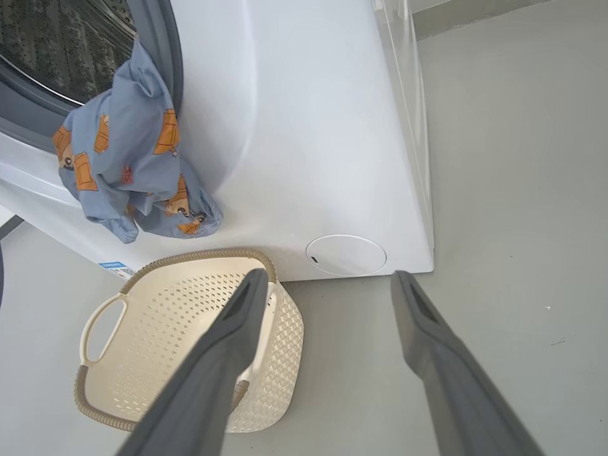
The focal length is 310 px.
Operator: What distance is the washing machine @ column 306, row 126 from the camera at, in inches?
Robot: 9.9 inches.
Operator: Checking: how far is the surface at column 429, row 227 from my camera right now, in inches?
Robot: 14.1 inches.
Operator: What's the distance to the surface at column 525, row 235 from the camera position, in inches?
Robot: 15.5 inches.
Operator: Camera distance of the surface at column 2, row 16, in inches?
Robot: 16.1 inches.
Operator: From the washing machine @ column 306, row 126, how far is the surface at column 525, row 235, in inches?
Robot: 13.4 inches.
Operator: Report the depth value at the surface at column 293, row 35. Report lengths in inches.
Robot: 7.7 inches.
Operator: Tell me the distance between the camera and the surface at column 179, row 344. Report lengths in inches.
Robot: 21.5 inches.
